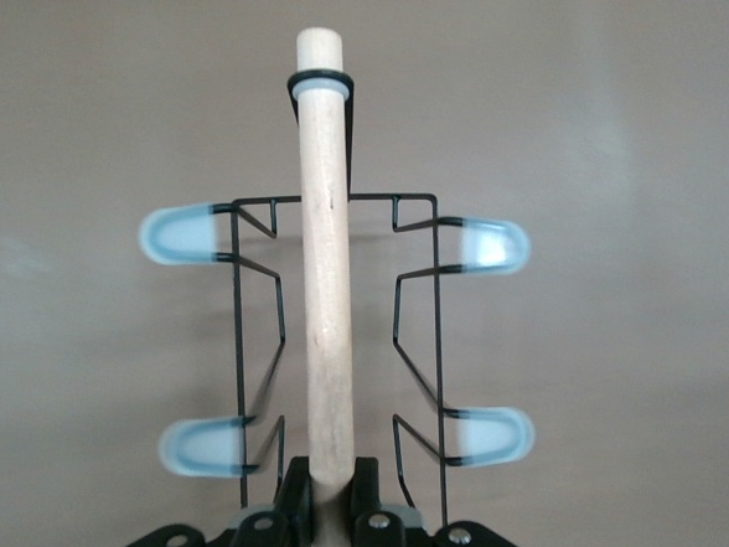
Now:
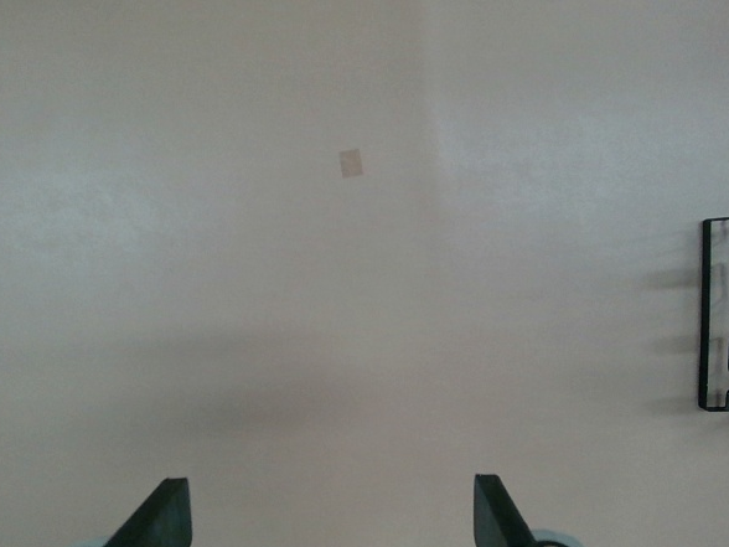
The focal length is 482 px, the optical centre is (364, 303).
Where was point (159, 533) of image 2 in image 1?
on the gripper
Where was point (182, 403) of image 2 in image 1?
out of view
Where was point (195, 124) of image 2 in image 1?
out of view
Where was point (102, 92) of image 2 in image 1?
out of view
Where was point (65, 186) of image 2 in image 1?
out of view
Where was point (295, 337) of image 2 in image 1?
out of view
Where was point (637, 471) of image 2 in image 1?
out of view
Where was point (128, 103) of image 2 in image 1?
out of view
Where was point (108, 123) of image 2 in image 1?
out of view
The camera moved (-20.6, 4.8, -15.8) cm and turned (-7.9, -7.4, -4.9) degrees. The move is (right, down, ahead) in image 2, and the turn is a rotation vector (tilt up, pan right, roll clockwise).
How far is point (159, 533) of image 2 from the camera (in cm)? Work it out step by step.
In image 1: it moves with the camera, so can't triangulate
Estimated depth ≈ 12.8 cm
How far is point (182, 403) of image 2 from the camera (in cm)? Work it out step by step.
In image 1: out of view, so can't triangulate
Estimated depth ≈ 60.0 cm
